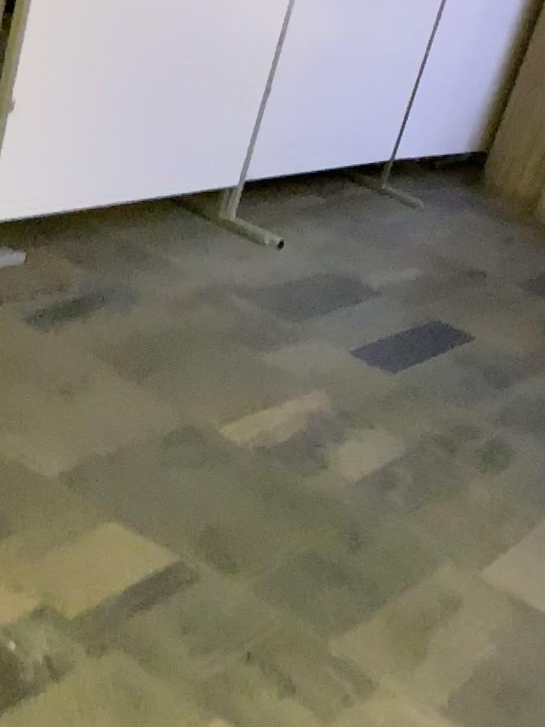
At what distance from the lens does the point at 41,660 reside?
204 centimetres

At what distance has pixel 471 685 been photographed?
230 cm

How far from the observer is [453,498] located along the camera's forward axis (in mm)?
2971

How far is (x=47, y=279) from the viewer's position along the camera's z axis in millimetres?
3476

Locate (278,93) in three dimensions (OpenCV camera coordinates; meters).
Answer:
(0.02, -0.89, 4.37)

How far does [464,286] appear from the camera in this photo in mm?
4533

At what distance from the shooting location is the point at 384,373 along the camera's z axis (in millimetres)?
3557

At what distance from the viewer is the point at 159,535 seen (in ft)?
8.13

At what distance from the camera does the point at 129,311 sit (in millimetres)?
3445

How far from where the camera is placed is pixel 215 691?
6.86 ft

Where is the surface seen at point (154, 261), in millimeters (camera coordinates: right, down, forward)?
(-344, -296, 3838)

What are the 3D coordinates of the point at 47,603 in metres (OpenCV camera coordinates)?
(-0.37, 0.39, 2.18)
